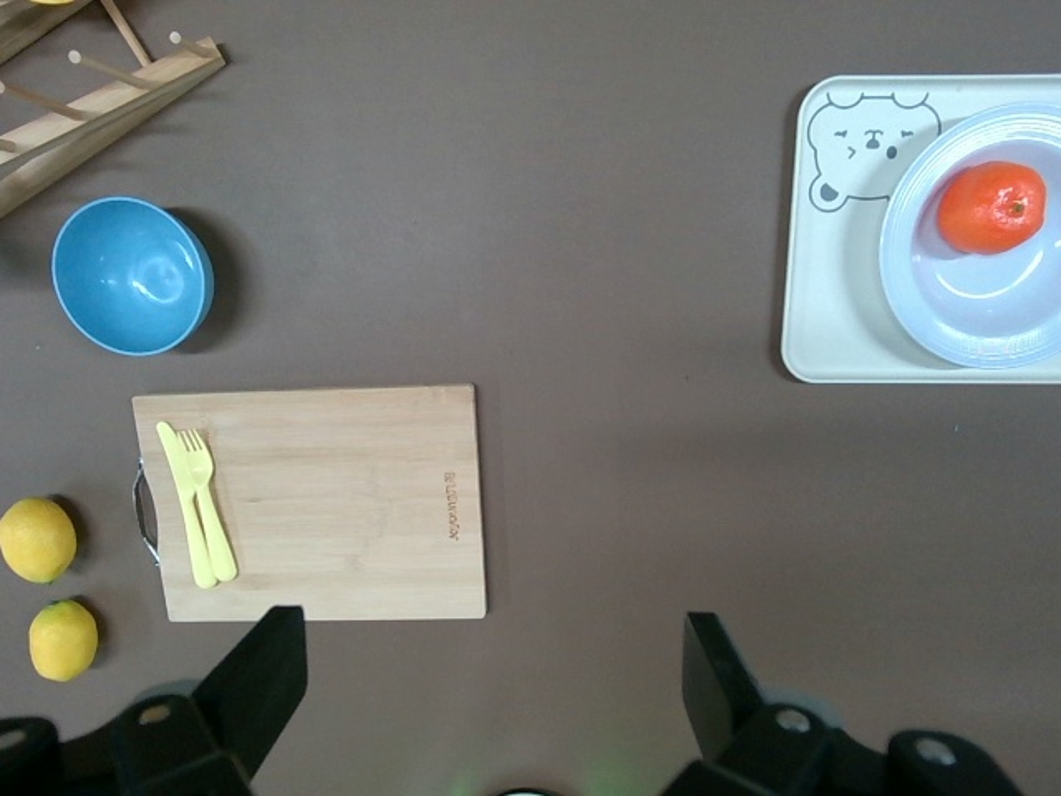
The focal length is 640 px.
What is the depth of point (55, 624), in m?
0.64
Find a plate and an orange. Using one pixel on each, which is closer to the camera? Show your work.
Plate: at (982, 310), depth ~ 58.5 cm
Orange: at (992, 206), depth ~ 51.7 cm
Comparison: 51.7 < 58.5
Closer: orange
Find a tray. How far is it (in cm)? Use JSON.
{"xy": [864, 128], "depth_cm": 55.9}
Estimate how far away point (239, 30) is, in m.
0.56
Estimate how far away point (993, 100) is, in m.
0.56
